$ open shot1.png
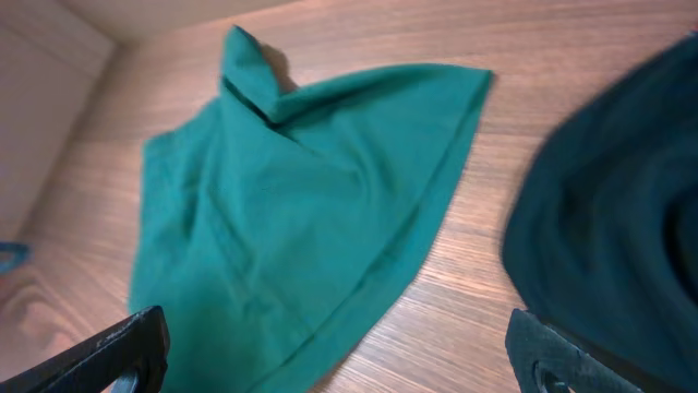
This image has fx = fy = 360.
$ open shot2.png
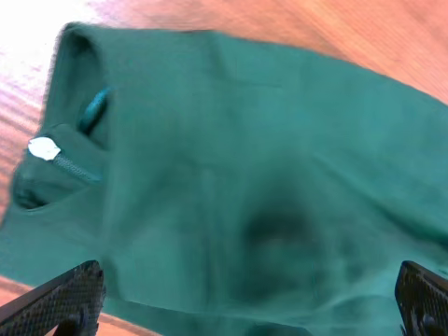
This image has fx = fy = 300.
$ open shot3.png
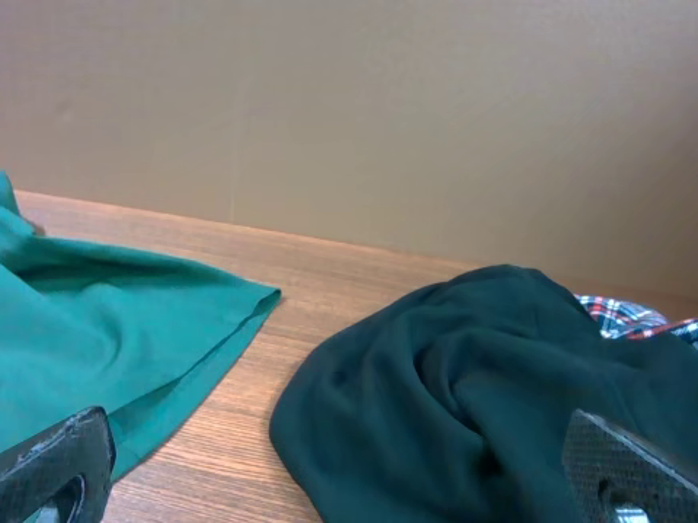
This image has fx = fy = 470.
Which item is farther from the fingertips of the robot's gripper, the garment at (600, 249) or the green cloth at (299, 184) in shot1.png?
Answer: The green cloth
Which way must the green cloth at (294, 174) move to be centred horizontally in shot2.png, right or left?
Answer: Left
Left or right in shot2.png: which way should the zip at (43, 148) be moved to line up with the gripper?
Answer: Right
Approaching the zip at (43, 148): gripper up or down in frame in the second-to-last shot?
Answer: Up
